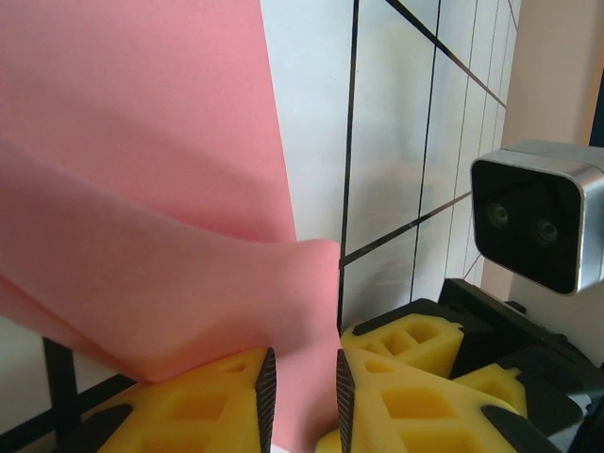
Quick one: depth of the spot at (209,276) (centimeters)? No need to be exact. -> Looking through the camera, the spot at (209,276) is about 8 centimeters away.
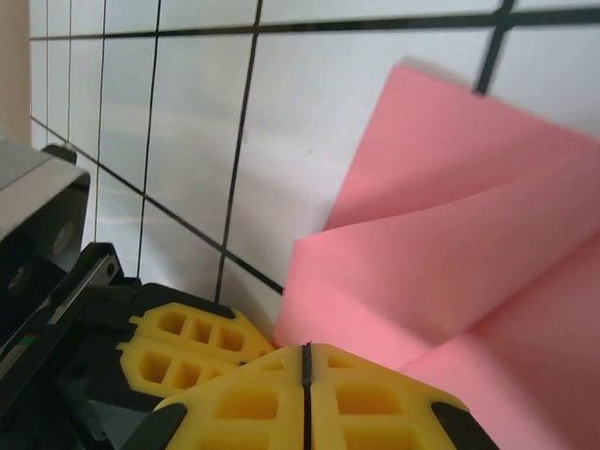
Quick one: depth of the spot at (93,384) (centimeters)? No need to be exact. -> Looking through the camera, the spot at (93,384) is about 12 centimeters away.
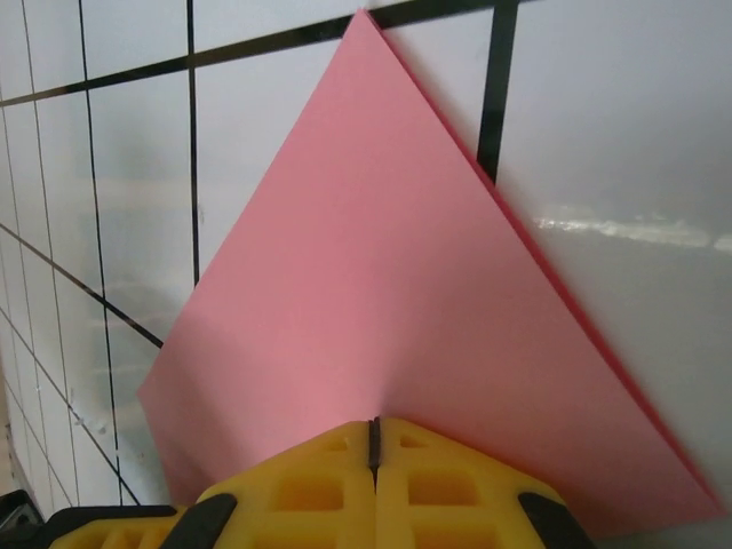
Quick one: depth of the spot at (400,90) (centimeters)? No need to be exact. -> Looking through the camera, the spot at (400,90) is about 8 centimeters away.
